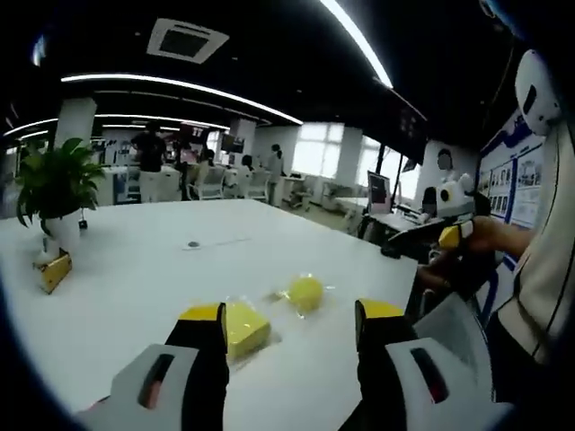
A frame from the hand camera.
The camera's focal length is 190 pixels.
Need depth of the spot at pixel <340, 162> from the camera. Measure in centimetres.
512 cm.
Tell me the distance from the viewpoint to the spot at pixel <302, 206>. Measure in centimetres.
507 cm.
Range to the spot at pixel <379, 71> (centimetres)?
170 cm.
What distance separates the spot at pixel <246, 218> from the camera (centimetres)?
92 cm.
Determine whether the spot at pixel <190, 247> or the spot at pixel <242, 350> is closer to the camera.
The spot at pixel <242, 350>.
